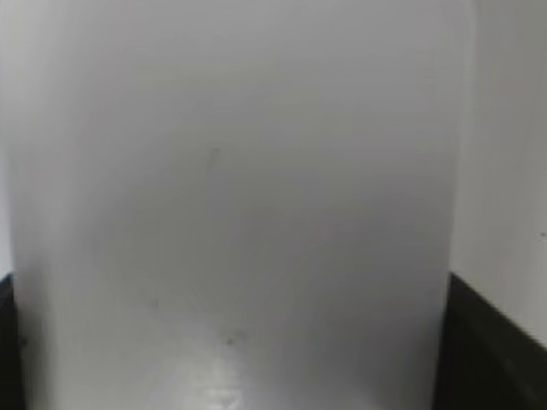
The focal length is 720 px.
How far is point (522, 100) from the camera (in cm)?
15.8
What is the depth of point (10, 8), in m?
0.089
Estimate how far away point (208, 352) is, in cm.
10.1
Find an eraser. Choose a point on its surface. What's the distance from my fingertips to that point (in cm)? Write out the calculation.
Where the fingertips would meet: at (225, 318), depth ≈ 12.1 cm
Eraser: at (229, 167), depth ≈ 9.3 cm
Forward = object depth - fingertip depth = 9.3 - 12.1 = -2.8 cm
Right of the fingertips ≈ 0.1 cm
Down from the fingertips ≈ -2.5 cm
Distance = sqrt(forward^2 + right^2 + down^2) = sqrt((-2.8)^2 + 0.1^2 + (-2.5)^2) = 3.8 cm
